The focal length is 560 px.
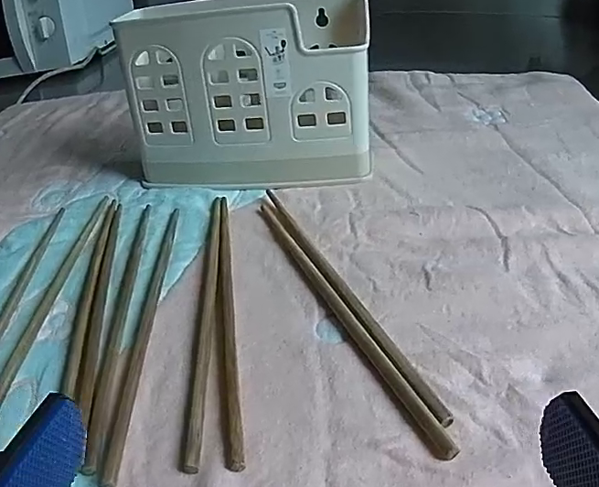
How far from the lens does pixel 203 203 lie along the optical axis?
0.42 m

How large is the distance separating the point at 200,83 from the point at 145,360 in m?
0.21

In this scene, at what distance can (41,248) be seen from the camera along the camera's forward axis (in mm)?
391

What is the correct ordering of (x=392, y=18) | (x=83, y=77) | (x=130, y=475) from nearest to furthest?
1. (x=130, y=475)
2. (x=83, y=77)
3. (x=392, y=18)

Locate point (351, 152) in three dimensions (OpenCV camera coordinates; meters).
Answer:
(0.040, -0.069, 0.424)

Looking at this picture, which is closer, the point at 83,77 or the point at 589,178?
the point at 589,178

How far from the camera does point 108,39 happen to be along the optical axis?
39.85 inches

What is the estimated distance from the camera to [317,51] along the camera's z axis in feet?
1.25

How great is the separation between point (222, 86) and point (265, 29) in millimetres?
54

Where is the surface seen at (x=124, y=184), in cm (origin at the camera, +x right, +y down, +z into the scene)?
(-15.2, -5.1, 47.4)

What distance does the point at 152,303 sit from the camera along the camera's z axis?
0.33m

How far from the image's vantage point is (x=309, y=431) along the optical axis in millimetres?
246

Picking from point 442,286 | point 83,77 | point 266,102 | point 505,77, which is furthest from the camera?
point 83,77

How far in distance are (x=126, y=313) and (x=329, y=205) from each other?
0.544 feet

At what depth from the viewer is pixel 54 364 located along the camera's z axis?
293mm

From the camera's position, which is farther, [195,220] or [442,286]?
[195,220]

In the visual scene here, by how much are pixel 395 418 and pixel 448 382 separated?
0.03 metres

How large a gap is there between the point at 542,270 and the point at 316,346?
148mm

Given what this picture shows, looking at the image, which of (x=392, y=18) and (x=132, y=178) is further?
(x=392, y=18)

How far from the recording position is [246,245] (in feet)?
1.23

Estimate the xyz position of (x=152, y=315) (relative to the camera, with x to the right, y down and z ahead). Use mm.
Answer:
(-86, 42, 319)

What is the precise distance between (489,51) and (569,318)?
0.64 m

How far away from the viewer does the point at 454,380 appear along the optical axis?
0.26 m
